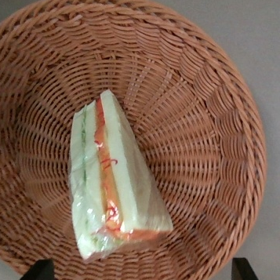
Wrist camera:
1. Lateral shift needed to align the end effector with the sandwich at 114,178?
38 millimetres to the left.
2. I'm trying to aim at the basket at 220,96 — tell me the sideways and up/down shift.
45 millimetres to the right, 91 millimetres up.
3. What's the along-axis gap between the gripper tips and the sandwich at 114,178?
68 millimetres.
4. find the forward offset of the basket at 220,96 from the fingertips along the approach axis
118 millimetres.
5. Where does the sandwich at 114,178 lie vertically with respect to the gripper's line of approach, according to the wrist camera?
30 millimetres up.
